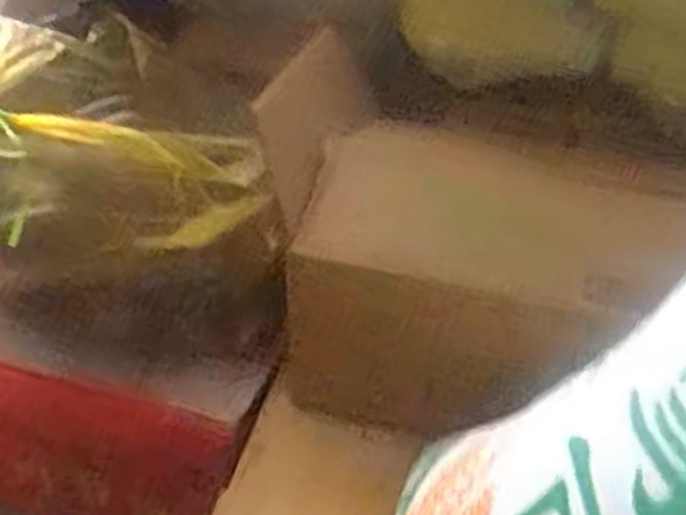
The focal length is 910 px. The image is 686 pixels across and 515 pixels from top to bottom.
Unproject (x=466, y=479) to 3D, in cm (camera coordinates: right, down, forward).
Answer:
(8.0, 14.0, 59.5)

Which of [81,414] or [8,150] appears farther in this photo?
[81,414]

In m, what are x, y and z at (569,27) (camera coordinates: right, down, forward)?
(0.249, -0.252, 0.968)

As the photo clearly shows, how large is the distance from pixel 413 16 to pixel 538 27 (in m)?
0.14

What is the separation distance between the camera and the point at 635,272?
0.76 metres

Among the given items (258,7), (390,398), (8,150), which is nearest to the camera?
(8,150)

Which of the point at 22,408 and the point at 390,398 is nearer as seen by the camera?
the point at 390,398

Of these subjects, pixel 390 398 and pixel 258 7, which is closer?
pixel 390 398

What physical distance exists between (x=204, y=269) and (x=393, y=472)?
27.1cm

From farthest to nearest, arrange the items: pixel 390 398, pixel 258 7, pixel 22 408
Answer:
pixel 258 7 > pixel 22 408 > pixel 390 398

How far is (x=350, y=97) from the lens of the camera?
3.647 ft

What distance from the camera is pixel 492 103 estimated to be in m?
1.04

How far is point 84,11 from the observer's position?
1038 mm

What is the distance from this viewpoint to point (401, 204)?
866mm

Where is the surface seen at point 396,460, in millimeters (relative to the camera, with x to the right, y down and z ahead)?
(50, 183, 857)

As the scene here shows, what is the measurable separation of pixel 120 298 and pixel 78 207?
9.8cm

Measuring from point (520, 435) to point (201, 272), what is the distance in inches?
17.87

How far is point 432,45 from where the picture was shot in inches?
40.63

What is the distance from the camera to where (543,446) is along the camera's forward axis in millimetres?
526

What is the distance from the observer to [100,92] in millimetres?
1056

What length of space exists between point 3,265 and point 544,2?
61.6cm

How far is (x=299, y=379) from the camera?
35.97 inches

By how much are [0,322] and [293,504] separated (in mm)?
358
